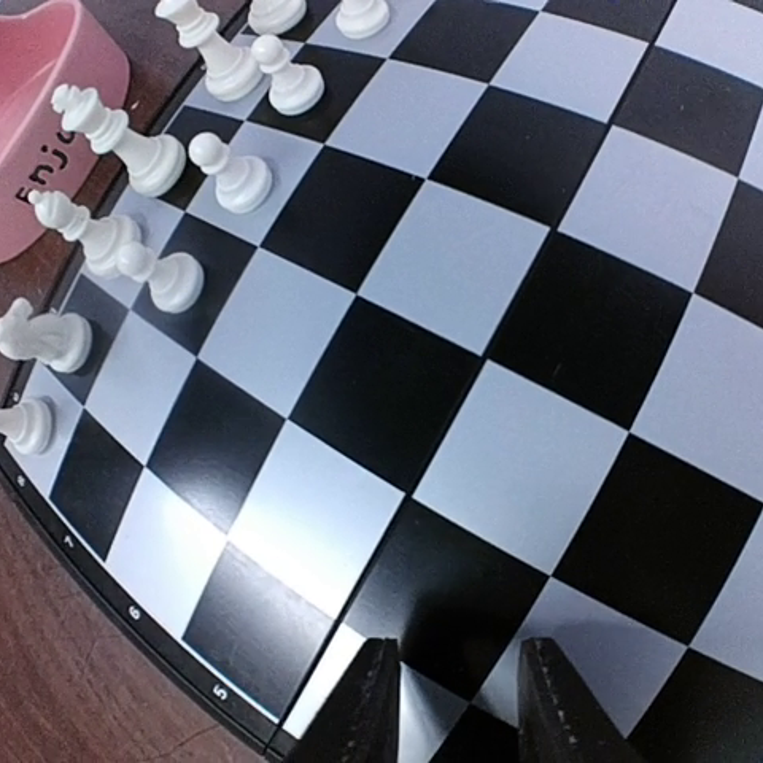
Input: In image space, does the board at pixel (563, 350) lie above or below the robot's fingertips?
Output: Above.
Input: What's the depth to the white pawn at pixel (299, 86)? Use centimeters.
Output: ~12.6 centimetres.
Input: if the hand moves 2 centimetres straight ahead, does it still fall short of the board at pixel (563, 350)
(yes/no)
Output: Yes.
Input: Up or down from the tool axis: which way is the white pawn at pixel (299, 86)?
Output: Up.
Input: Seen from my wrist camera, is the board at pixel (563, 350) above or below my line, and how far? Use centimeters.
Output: 4.9 centimetres up.
